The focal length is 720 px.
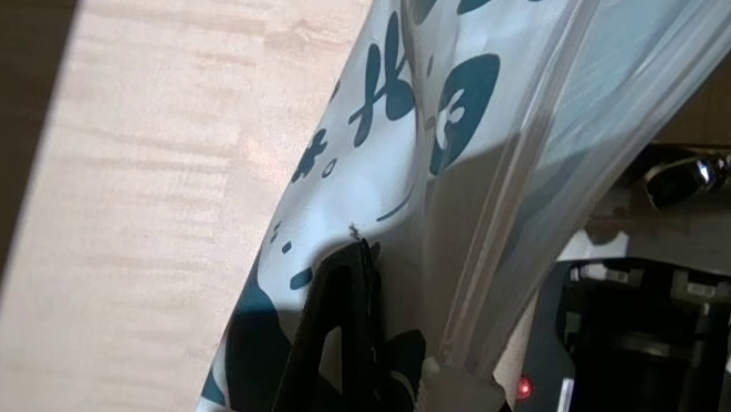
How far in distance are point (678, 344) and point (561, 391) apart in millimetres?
150

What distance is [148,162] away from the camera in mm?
282

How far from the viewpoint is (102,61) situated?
0.954 ft

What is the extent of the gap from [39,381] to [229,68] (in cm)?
14.4

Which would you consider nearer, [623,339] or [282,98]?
[282,98]

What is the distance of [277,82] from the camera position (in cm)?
29.0

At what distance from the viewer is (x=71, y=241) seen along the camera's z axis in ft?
0.904

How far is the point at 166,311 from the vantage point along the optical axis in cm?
27.1

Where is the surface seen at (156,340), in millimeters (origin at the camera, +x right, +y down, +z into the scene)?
(-81, 52, 268)

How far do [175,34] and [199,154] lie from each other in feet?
0.165

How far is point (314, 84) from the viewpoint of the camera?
0.950 ft

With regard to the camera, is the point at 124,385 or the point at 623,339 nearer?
the point at 124,385

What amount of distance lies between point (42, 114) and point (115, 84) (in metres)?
0.032

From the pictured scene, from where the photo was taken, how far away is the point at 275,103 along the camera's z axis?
11.34 inches

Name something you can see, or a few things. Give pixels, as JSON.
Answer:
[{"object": "bag", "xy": [489, 50]}]

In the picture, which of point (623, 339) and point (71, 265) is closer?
point (71, 265)

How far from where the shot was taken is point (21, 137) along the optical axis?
11.18 inches

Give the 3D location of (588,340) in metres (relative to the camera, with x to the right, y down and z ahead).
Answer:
(0.248, 0.152, 0.814)
